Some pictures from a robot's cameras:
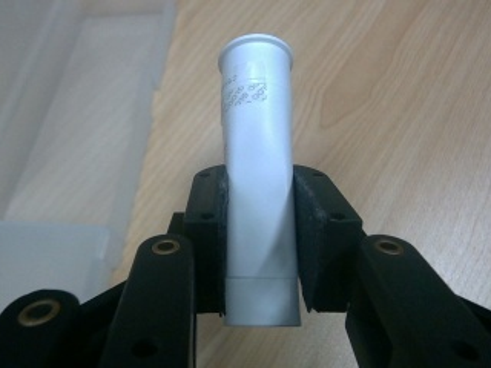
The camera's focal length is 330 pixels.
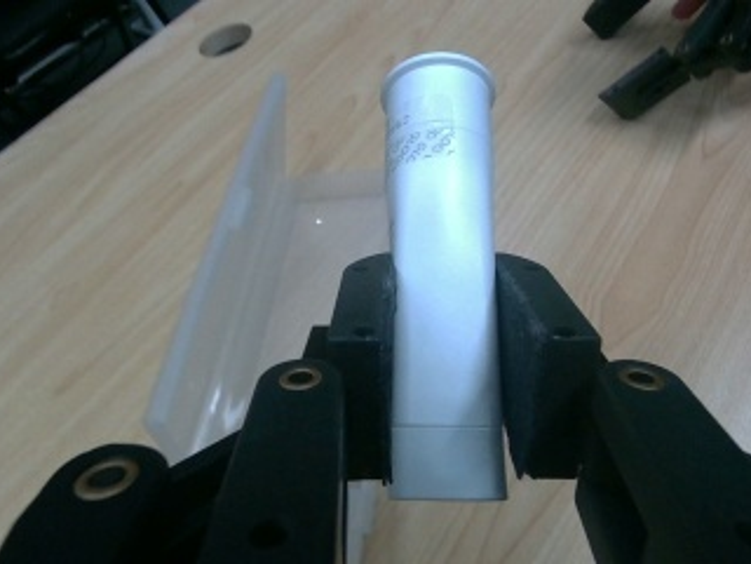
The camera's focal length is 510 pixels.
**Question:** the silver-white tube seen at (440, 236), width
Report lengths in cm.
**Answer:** 1.9 cm

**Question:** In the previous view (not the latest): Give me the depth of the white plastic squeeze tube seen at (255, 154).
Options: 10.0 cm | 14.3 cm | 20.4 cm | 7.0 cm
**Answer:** 10.0 cm

